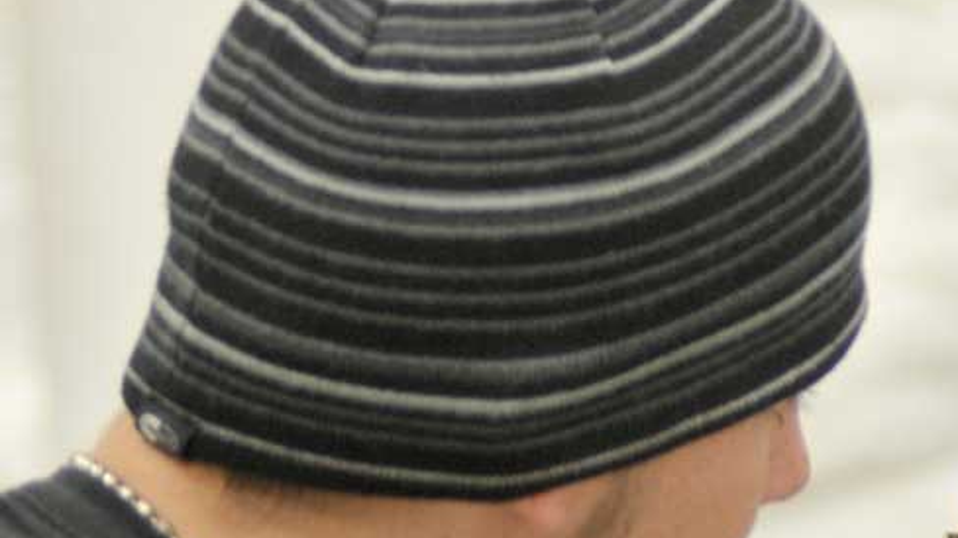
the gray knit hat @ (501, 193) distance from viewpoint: 123.9 cm
